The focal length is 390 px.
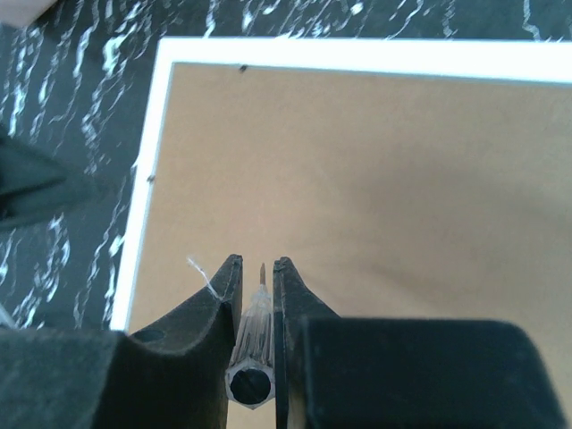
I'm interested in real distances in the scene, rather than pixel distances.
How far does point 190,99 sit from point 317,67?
10.9 cm

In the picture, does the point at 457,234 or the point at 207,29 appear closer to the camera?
the point at 457,234

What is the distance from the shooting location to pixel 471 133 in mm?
202

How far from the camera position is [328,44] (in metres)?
0.244

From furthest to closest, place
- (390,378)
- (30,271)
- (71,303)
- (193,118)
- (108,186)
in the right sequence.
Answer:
1. (30,271)
2. (71,303)
3. (108,186)
4. (193,118)
5. (390,378)

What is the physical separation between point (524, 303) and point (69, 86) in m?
0.467

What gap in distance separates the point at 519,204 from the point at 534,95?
0.175 feet

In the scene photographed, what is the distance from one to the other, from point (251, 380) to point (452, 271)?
0.141 meters

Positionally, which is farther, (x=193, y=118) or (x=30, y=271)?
(x=30, y=271)

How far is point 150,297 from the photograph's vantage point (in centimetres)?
32.2

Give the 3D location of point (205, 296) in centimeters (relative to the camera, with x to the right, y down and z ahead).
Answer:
(-2.1, 2.1, 10.0)

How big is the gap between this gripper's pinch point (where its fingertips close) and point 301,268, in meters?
0.104

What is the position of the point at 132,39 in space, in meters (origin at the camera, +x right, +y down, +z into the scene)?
(-0.149, -0.169, 0.372)

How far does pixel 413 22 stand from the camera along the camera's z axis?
238mm

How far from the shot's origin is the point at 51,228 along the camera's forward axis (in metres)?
0.439

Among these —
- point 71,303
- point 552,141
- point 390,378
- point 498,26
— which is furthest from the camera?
point 71,303

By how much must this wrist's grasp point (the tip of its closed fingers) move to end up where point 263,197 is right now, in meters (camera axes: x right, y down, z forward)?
(-0.005, -0.030, 0.117)

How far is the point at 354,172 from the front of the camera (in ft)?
0.767

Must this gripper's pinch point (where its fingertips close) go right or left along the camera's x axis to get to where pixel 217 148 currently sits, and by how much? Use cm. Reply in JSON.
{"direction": "left", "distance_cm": 4.1}

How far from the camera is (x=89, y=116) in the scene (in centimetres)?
40.5

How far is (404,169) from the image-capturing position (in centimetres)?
21.9

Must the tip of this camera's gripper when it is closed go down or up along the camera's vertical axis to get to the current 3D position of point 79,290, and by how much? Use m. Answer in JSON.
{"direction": "down", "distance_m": 0.062}

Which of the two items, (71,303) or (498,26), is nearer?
(498,26)

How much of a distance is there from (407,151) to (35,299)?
0.461 meters

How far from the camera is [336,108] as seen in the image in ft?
0.789

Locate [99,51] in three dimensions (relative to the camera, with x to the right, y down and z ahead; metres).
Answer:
(-0.194, -0.170, 0.398)

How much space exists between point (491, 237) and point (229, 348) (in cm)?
15.7
